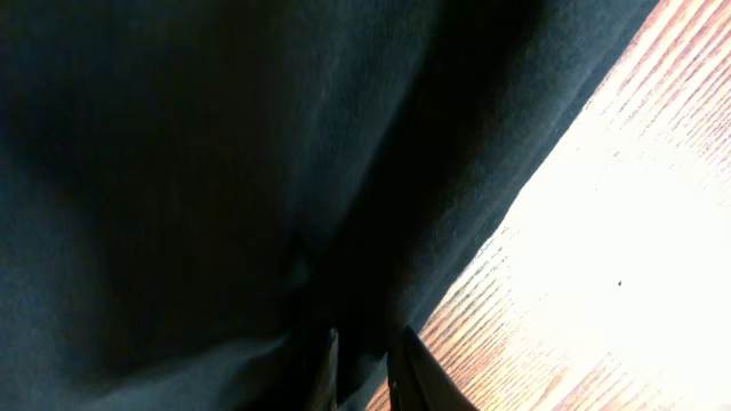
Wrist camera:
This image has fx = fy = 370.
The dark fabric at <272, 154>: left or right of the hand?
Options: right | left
left

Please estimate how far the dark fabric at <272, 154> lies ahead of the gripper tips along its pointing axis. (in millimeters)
14 mm.

